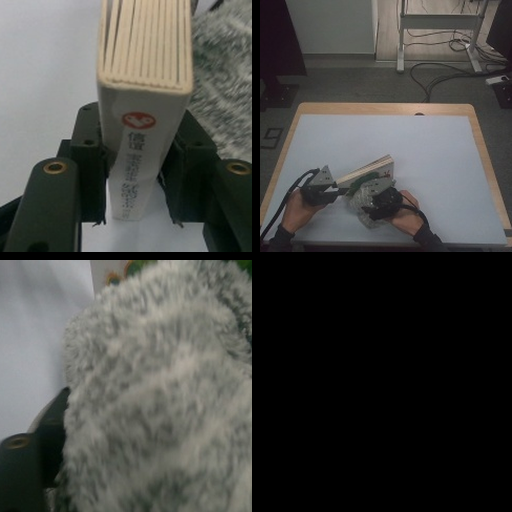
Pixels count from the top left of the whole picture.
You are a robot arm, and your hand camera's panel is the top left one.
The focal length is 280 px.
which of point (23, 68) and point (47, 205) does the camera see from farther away Point (23, 68) is further.
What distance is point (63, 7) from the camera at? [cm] 24.2 cm.
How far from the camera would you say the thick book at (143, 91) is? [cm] Roughly 5.8 cm.
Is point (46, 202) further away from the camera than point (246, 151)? No
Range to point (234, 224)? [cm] Estimated at 6.3 cm.
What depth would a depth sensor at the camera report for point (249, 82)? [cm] Its depth is about 10.5 cm.
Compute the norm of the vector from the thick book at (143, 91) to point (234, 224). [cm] approx 3.6 cm
